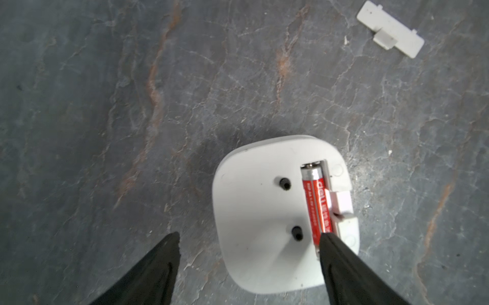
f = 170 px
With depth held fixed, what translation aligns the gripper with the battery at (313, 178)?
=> Right 4.3 cm / up 2.2 cm.
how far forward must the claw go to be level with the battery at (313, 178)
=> Roughly 2.7 cm.
